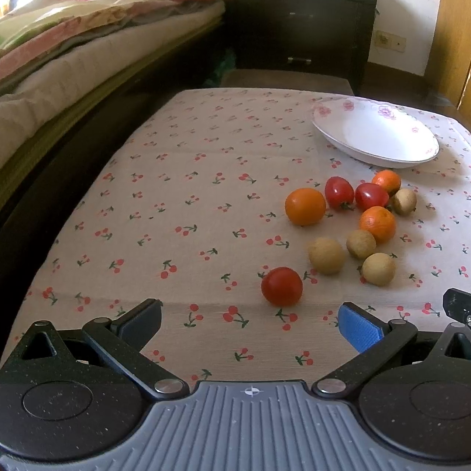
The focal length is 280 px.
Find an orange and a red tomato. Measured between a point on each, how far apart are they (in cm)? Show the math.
Orange: pixel (304, 203), depth: about 23.5 cm
Red tomato: pixel (339, 193), depth: about 25.0 cm
Difference across the image: about 4.0 cm
Depth difference = 25.0 - 23.5 = 1.5 cm
Straight-line distance = sqrt(difference across the image^2 + depth difference^2) = sqrt(4.0^2 + 1.5^2) = 4.3 cm
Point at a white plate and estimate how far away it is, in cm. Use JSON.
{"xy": [376, 133], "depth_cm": 35.8}
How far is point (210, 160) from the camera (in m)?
0.312
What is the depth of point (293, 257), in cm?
22.9
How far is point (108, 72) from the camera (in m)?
0.306
